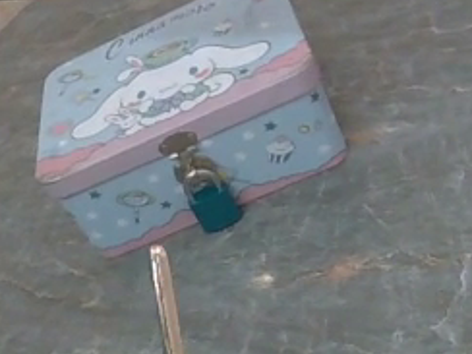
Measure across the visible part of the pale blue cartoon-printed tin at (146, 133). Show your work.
Real span ≈ 16.9 cm
Edge pixels: (39, 180), (314, 61)
Span in the image = sqrt((314 - 39)^2 + (180 - 61)^2) = 300 px
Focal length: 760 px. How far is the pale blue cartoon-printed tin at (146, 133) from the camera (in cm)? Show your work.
Distance from the camera = focal length * real span / span in the image = 760 * 16.9 / 300 = 42.8 cm
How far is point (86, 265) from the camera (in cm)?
48.5
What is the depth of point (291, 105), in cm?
41.9
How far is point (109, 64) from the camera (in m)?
0.498
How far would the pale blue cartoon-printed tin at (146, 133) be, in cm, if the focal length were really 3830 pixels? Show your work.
Distance from the camera = focal length * real span / span in the image = 3830 * 16.9 / 300 = 215.8 cm
